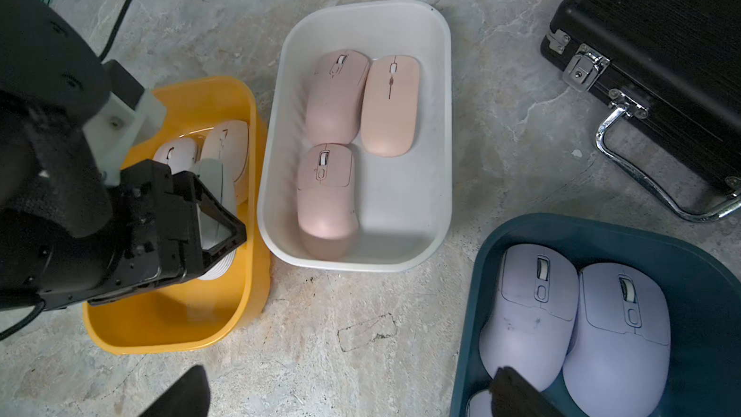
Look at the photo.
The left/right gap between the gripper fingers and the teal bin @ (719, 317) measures 24.9cm to the right.
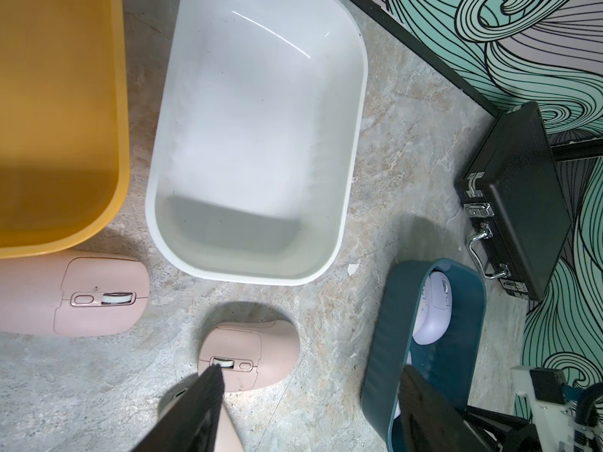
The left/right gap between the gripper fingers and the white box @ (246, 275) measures 5.1cm to the left.
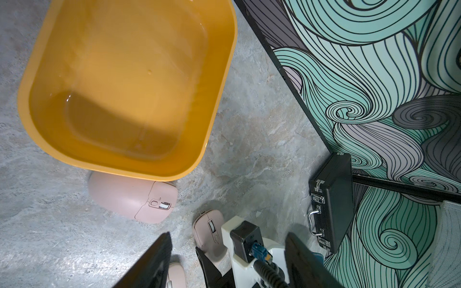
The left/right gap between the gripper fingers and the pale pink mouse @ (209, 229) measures 3.2cm to the left.
